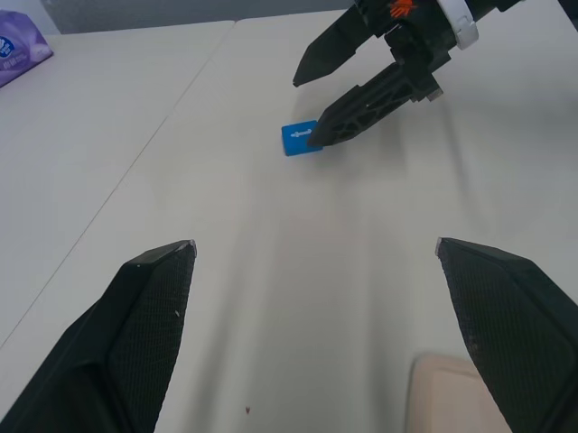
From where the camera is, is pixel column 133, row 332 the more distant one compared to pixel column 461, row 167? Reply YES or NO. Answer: NO
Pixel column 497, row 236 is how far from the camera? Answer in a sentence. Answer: The camera is 21.2 cm from pixel column 497, row 236.
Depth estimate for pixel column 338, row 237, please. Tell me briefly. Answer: 23.2 cm, roughly.
